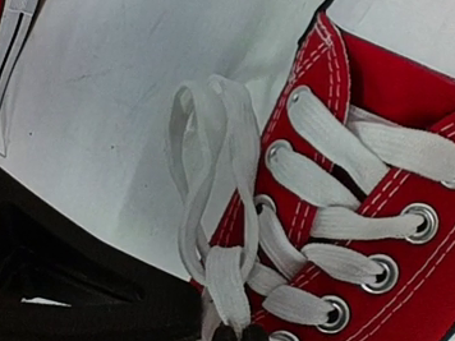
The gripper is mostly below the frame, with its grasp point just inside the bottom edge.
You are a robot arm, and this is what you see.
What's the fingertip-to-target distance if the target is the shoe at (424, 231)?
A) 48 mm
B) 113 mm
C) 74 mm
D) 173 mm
A
